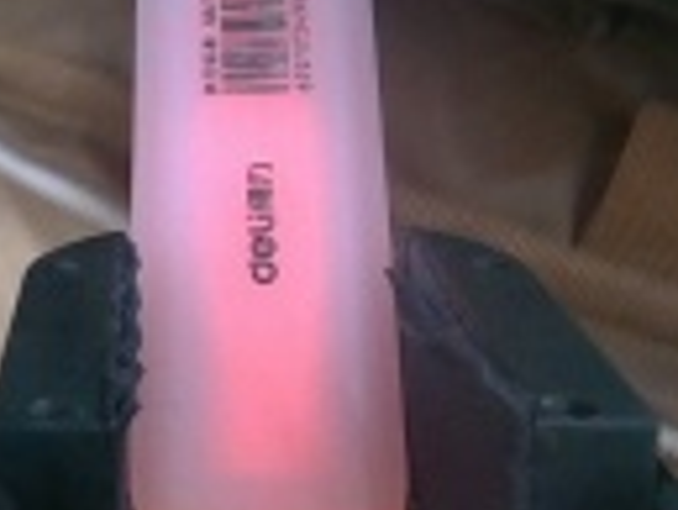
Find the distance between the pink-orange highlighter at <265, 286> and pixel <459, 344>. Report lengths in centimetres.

Around 1.6 centimetres, point to point.

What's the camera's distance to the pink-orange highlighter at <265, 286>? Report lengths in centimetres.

The depth is 8.8 centimetres.

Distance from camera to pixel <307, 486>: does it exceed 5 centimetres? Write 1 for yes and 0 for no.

1

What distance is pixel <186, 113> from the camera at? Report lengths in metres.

The camera is 0.095 metres from pixel <186, 113>.

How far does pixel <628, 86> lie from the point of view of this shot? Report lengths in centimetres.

15.4 centimetres from the camera.

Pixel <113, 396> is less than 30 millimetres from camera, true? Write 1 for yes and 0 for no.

0

